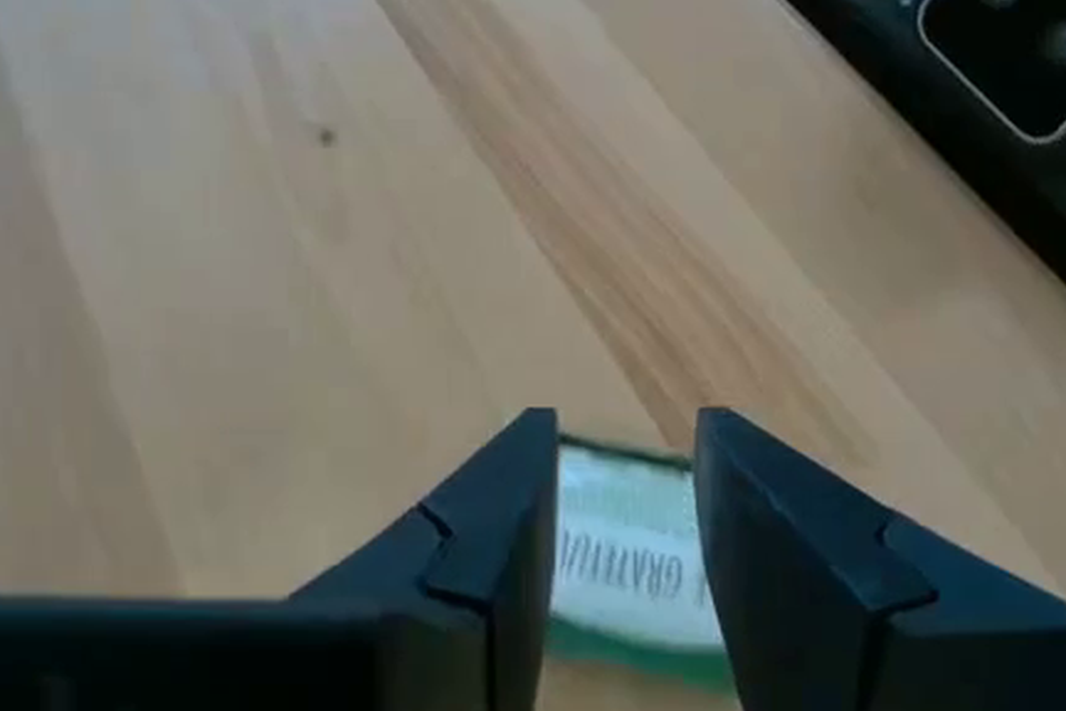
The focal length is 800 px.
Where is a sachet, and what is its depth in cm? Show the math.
Pixel: (618, 578)
Edges: (639, 669), (652, 455)
Apparent size = √((652 - 639)² + (669 - 455)²) = 214 px
True size ≈ 3.7 cm
Distance from the camera = focal length × true size / apparent size = 800 × 3.7 / 214 = 13.8 cm
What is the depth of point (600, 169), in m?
0.185
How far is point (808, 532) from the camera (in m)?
0.070
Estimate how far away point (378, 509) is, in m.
0.151
